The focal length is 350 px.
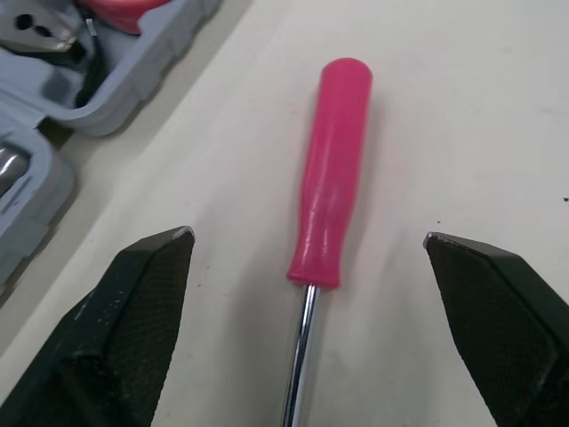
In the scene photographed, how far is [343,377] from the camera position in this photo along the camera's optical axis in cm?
11.0

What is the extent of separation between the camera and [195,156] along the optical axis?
140 millimetres

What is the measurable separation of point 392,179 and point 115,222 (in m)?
0.106

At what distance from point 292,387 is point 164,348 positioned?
0.168ft

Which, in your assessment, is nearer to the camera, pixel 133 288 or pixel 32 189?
pixel 133 288

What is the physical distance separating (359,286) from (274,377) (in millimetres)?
41

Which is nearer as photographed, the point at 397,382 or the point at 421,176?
the point at 397,382

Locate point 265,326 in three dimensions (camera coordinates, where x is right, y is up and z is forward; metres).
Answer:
(-0.006, -0.036, 0.117)

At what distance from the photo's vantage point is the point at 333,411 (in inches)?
4.21

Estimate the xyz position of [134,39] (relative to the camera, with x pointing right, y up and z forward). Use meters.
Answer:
(-0.065, 0.079, 0.152)

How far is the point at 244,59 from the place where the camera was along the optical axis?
0.502 feet

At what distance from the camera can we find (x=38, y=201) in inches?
4.81

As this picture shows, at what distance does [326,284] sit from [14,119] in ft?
0.430

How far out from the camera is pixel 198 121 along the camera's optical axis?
0.145 meters

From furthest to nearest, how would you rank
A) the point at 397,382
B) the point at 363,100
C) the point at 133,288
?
the point at 363,100, the point at 397,382, the point at 133,288

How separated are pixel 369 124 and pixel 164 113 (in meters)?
0.085

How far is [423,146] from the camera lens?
13.2 cm

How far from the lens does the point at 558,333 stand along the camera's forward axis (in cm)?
5.6

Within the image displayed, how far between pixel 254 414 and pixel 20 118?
13.6cm

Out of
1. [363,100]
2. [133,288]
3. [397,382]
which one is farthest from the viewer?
[363,100]

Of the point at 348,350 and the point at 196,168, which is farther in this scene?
the point at 196,168

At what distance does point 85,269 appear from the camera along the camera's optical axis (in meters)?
0.128

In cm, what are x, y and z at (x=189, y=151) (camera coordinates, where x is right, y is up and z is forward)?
(-3.8, 2.7, 14.1)
